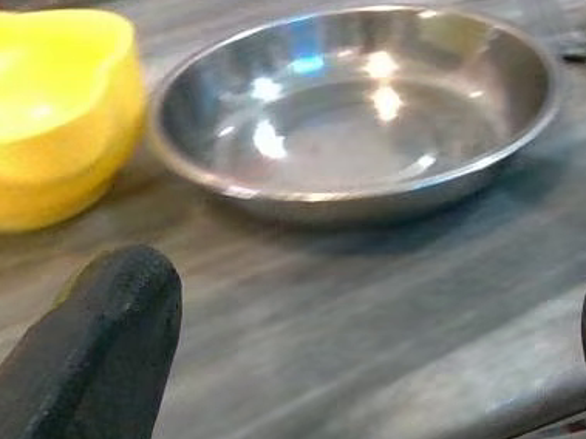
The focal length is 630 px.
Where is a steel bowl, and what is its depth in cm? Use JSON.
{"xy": [353, 104], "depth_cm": 26.7}
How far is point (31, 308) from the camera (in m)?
0.201
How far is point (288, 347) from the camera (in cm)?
17.8
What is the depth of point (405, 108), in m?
0.261
